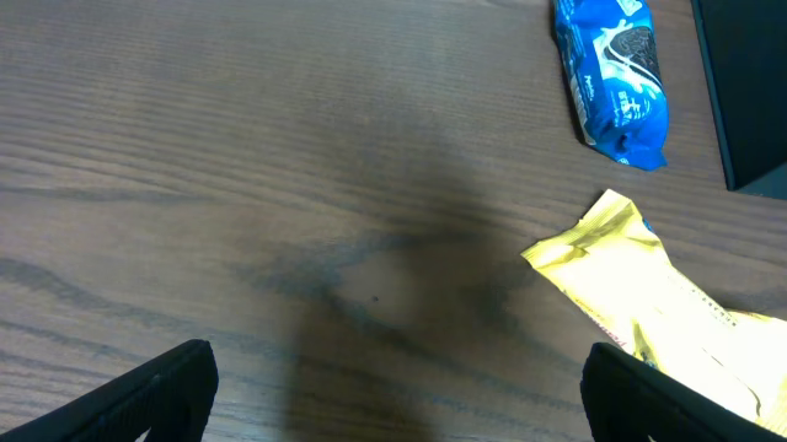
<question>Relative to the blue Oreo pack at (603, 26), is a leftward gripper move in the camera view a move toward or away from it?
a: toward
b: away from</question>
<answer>b</answer>
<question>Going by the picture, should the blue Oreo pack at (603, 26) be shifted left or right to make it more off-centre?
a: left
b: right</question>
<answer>b</answer>
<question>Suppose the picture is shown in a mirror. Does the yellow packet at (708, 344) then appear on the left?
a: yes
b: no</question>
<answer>a</answer>
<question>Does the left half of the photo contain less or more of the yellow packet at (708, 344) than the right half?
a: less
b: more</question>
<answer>a</answer>
